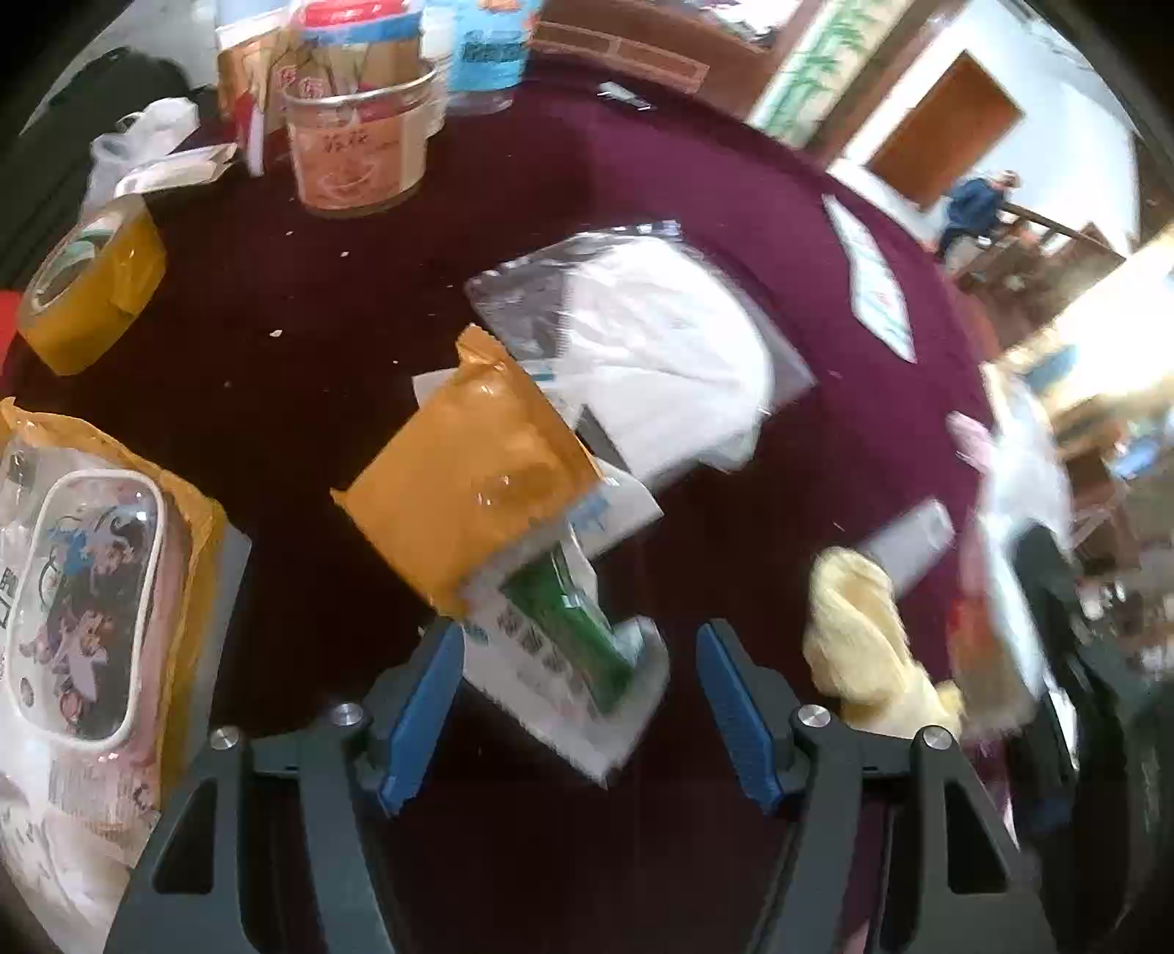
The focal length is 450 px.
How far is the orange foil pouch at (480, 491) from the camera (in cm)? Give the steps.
True size ≈ 5.0 cm
Edge pixels: (410, 418), (524, 536)
Apparent size = √((524 − 410)² + (536 − 418)²) = 164 px
Distance = focal length × true size / apparent size = 450 × 5.0 / 164 = 13.7 cm
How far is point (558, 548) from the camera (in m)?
0.144
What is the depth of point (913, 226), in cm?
244.5
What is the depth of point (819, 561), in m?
0.200
